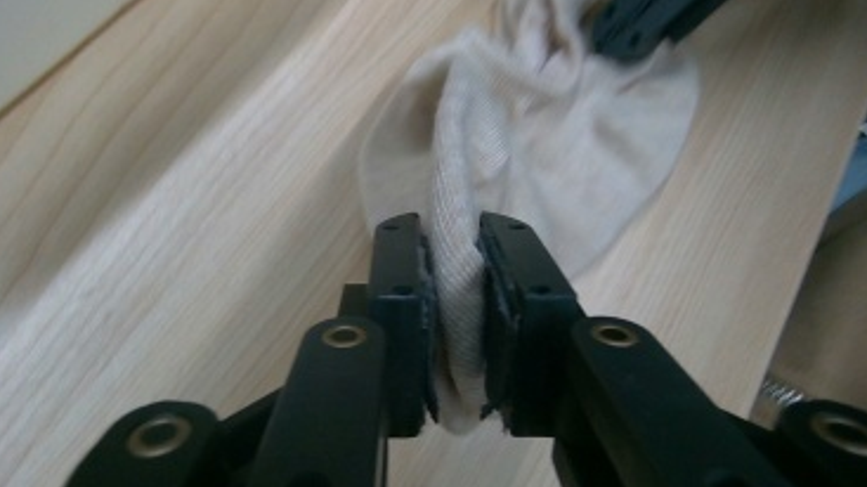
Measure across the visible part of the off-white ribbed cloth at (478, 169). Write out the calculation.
True span ≈ 8.4 cm
Edges: (389, 100), (594, 259)
Apparent span = √((594 − 389)² + (259 − 100)²) = 259 px
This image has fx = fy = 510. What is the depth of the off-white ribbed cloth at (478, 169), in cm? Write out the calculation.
Depth = focal length × true span / apparent span = 510 × 8.4 / 259 = 16.5 cm
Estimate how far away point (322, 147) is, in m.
0.161
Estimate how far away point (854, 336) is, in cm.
20.2
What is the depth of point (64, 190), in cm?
14.2
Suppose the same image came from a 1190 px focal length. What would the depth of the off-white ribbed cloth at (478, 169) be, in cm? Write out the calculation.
Depth = focal length × true span / apparent span = 1190 × 8.4 / 259 = 38.6 cm
